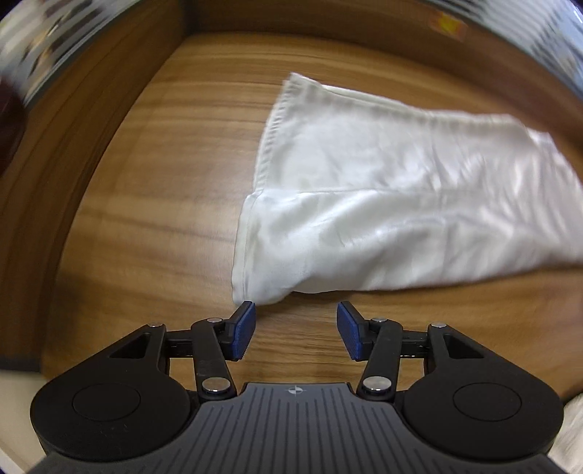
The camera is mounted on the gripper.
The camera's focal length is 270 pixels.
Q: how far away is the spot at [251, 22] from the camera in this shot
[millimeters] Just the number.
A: 370
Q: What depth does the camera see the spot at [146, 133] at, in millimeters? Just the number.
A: 265
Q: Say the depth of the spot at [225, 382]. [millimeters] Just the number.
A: 61
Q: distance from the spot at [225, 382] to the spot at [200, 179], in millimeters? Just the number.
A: 222
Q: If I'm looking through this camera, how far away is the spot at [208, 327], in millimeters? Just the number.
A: 95
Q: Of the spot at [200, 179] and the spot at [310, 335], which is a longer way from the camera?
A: spot at [200, 179]
